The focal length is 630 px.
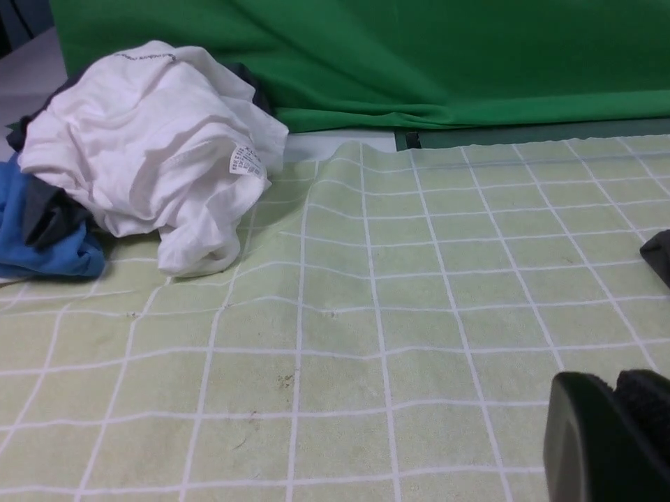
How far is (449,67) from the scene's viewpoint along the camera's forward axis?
1.987 ft

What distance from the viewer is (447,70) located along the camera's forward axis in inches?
23.92

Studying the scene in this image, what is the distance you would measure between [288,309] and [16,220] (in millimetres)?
200

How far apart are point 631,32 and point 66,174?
0.503 m

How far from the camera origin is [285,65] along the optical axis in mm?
614

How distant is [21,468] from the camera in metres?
0.298

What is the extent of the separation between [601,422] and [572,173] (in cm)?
46.3

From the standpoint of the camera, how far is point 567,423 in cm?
10.2

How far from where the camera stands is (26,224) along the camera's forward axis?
1.406 feet

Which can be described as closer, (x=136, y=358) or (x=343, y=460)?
(x=343, y=460)

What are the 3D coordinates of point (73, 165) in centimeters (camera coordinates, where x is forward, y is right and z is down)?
(44.7, -18.0, -5.9)

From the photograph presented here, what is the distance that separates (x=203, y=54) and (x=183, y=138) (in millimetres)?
111

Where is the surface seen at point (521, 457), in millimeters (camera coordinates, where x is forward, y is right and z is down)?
(284, 85, 94)

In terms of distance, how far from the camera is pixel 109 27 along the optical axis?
60.5 cm

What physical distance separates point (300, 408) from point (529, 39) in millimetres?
437

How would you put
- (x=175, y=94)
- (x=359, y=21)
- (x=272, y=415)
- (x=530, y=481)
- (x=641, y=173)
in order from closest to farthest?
(x=530, y=481) → (x=272, y=415) → (x=175, y=94) → (x=641, y=173) → (x=359, y=21)

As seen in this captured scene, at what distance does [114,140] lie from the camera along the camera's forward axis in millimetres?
449

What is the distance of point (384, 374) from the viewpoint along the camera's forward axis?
332mm

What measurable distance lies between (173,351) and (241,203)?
0.128 meters

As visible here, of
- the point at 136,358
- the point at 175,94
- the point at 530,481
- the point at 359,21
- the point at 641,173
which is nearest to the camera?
the point at 530,481

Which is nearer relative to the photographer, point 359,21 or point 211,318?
point 211,318

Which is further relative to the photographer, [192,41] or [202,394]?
[192,41]

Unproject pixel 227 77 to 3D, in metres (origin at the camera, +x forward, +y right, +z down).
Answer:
(0.523, -0.087, -0.142)
